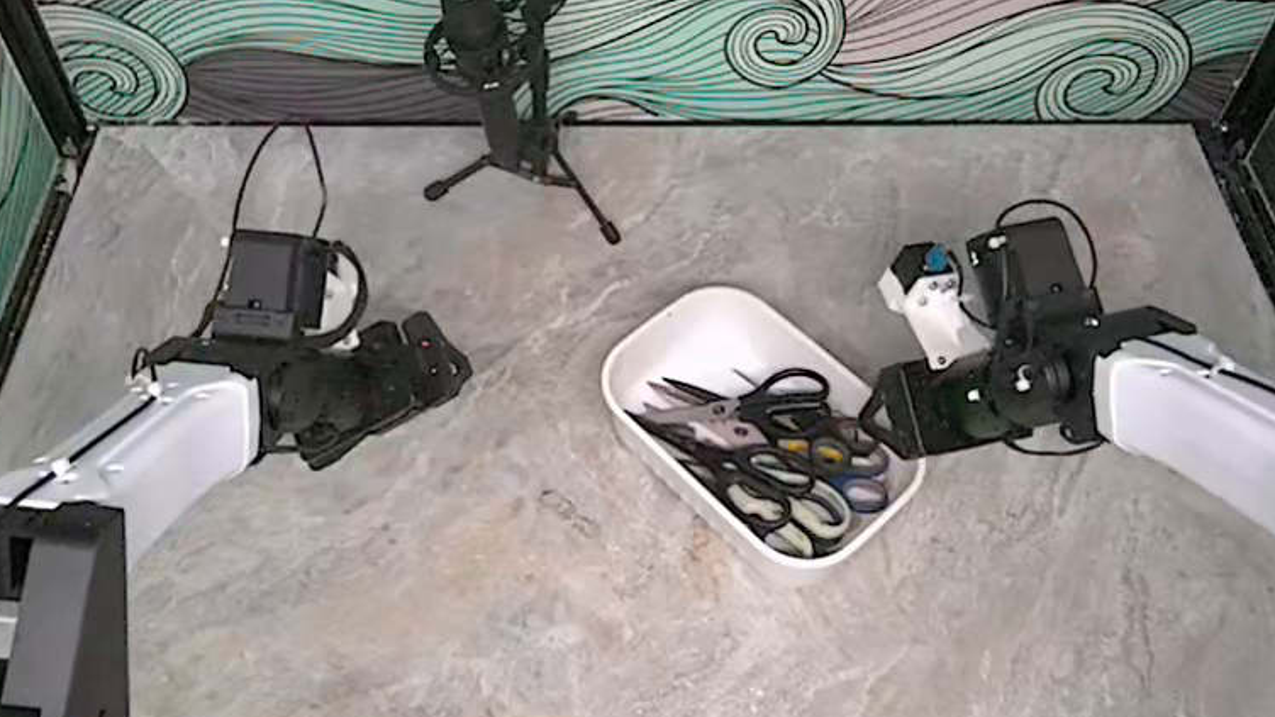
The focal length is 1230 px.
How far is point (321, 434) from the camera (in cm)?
80.9
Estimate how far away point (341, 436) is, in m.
0.84
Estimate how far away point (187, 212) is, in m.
1.17
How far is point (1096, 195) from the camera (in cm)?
119.1
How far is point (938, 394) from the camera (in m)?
0.84
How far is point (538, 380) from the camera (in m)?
1.05
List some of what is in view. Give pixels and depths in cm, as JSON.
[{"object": "black microphone on tripod", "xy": [492, 34], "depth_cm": 98.2}]
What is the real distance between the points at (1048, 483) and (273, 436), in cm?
61.6
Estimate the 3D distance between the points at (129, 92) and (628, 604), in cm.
72.9
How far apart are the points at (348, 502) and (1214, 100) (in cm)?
94.7
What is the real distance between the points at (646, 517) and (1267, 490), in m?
0.50
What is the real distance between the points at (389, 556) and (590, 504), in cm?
16.0
